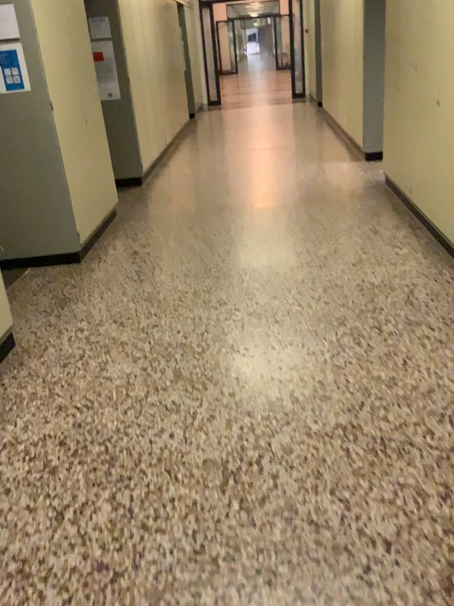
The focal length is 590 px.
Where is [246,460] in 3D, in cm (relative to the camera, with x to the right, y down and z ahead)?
(7, 60, 226)

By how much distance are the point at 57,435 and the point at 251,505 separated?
0.94m

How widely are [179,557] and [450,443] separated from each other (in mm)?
1094

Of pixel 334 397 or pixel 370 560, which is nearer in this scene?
pixel 370 560

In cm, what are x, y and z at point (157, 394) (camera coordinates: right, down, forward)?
(-32, 42, 275)

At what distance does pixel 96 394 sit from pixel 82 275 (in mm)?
1675

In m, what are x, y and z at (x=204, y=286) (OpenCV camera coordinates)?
(-0.15, -0.11, 3.89)

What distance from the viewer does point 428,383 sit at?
8.58ft

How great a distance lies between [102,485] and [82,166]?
2969 millimetres

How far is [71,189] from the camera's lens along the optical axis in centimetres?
431

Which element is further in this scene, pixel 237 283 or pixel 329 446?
pixel 237 283

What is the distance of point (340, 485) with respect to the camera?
2.08 m

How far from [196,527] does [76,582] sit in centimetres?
40

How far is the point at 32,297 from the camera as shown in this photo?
398 centimetres

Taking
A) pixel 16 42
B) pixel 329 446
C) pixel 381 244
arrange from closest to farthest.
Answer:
pixel 329 446 → pixel 16 42 → pixel 381 244

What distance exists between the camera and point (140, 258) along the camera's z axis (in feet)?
14.8

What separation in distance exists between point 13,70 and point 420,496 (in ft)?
11.7

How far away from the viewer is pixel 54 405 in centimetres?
273

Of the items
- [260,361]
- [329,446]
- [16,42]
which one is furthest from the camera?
[16,42]

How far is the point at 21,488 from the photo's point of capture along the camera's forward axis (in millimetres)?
2218

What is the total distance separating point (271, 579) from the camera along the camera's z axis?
1.75 m

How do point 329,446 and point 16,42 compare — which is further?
point 16,42

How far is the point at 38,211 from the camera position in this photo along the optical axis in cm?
427
